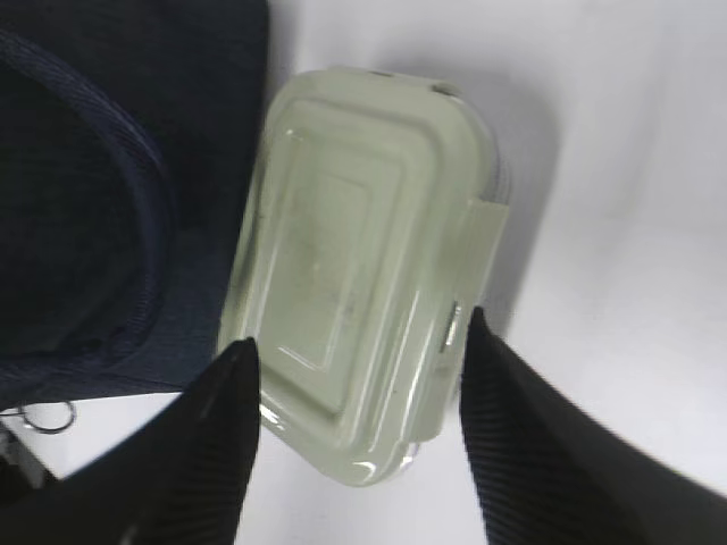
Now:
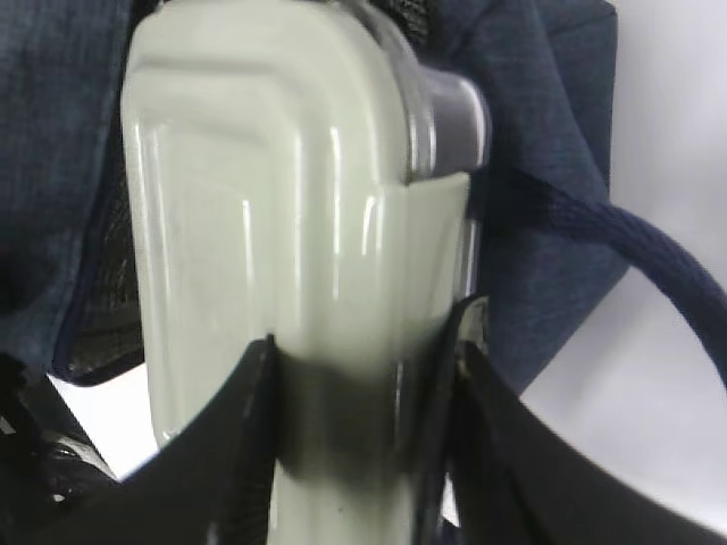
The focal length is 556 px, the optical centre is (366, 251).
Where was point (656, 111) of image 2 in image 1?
[316, 56]
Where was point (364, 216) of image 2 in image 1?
moved
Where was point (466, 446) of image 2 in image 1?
on the gripper
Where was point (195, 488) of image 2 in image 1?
on the gripper
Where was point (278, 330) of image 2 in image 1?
moved
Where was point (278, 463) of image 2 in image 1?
on the gripper
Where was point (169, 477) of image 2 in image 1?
on the gripper
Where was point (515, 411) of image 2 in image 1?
on the gripper
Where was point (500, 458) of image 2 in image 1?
on the gripper
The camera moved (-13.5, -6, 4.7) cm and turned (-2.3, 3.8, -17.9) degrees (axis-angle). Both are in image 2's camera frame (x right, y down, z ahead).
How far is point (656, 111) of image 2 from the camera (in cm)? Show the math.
Same point in image 1: (316, 56)
Lens distortion: small
Without the rotation = (316, 56) rotated by (2.3, -3.8, 17.9) degrees = (345, 18)
Disparity in x = 345 - 656 = -311 px
Pixels from centre = 345 - 366 = -21 px
Depth = (focal length * move right - pixels from centre * move ahead) / disparity = (556 * (-13.5) - (-21) * 4.7) / (-311) = (-7506 - (-98.7)) / (-311) = -7407.3 / (-311) = 23.8 cm
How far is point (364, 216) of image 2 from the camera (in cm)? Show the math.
Same point in image 1: it moved, so can't triangulate
Depth ≈ 9.4 cm
